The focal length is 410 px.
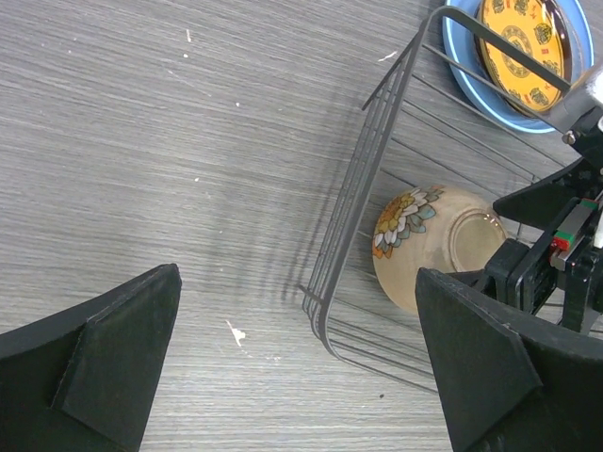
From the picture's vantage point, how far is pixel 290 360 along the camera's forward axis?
0.34m

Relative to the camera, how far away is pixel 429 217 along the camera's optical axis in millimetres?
302

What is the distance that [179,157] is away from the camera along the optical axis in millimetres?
321

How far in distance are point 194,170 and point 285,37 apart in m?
0.15

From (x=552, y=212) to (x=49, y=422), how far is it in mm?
307

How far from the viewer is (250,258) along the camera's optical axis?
0.33 metres

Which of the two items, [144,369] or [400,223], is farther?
[400,223]

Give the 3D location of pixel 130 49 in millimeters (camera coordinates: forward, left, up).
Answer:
(316, 133, 138)

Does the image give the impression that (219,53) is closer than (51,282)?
No

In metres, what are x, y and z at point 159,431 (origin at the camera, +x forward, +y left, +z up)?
(0.300, 0.105, -0.153)

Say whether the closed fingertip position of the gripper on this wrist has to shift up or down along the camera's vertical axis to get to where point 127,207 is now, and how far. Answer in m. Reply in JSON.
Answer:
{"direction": "up", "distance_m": 0.032}

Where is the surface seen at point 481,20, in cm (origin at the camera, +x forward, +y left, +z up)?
(39.8, -17.8, 20.3)

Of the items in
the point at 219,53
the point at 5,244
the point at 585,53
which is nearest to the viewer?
the point at 5,244

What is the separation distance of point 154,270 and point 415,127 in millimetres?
324

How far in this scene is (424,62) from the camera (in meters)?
0.41

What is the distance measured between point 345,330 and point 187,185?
0.18m

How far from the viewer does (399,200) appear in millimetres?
338

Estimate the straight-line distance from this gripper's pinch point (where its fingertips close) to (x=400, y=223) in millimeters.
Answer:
186

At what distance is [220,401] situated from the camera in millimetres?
316

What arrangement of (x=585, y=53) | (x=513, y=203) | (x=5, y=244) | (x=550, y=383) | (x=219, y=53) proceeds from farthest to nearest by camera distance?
1. (x=585, y=53)
2. (x=219, y=53)
3. (x=513, y=203)
4. (x=5, y=244)
5. (x=550, y=383)

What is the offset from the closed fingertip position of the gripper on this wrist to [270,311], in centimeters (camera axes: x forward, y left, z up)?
(18.6, 2.3, -5.1)

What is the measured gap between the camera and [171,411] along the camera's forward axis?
30.4cm

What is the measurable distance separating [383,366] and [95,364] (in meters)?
0.31

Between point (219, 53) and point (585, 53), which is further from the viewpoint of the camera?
point (585, 53)

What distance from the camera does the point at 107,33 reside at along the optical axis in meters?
0.31

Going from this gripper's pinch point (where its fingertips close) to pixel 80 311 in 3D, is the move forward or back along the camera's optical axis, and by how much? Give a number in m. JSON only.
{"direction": "back", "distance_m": 0.050}

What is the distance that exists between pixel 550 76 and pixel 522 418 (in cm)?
31.4
